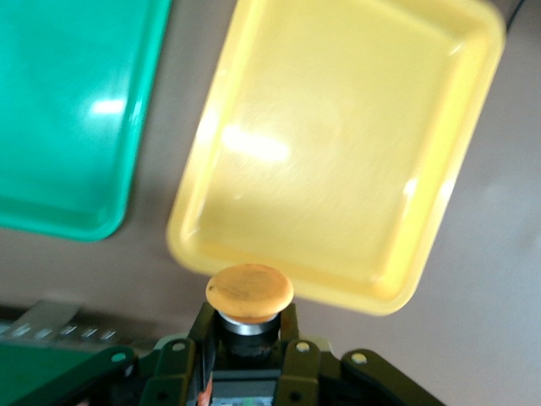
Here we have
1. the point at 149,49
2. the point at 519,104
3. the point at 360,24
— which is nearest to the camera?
the point at 149,49

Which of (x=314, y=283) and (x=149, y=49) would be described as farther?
(x=314, y=283)

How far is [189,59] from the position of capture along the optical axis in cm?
29.9

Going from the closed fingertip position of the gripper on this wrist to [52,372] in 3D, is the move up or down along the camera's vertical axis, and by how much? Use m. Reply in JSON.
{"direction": "down", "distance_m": 0.065}

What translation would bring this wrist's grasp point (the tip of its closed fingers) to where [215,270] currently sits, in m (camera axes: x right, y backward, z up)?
(-0.043, -0.141, -0.001)

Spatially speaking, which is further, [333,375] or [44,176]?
[44,176]

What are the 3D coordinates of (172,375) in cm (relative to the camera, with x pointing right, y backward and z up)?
(-3.0, -9.7, -5.1)

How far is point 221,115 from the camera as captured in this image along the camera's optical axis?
291 millimetres

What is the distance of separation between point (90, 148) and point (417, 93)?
13.14 inches

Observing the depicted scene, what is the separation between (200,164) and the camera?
0.948 ft

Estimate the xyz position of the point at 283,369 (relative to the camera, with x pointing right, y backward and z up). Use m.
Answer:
(0.003, -0.104, -0.053)

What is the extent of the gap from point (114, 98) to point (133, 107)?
24 mm

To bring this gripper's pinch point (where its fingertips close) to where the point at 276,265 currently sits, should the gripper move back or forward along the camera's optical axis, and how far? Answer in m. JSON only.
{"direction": "forward", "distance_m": 0.175}

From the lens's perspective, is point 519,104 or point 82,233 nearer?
point 82,233

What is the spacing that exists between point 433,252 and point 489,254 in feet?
0.272

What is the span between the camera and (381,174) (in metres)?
0.356

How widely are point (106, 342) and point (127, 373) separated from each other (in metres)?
0.183

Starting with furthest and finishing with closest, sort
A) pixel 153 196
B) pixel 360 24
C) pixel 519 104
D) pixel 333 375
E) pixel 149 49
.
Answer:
pixel 519 104, pixel 360 24, pixel 153 196, pixel 149 49, pixel 333 375

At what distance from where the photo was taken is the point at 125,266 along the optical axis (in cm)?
31.1

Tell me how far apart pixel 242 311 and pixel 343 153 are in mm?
250

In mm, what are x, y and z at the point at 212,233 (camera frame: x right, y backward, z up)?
(-59, -324, -29)

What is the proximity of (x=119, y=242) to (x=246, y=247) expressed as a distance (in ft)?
0.396

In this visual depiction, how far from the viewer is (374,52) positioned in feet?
1.106

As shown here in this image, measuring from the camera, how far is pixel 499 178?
391 mm

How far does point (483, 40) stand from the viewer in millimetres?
335

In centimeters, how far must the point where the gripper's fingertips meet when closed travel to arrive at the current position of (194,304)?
18.5

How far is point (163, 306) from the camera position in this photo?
324mm
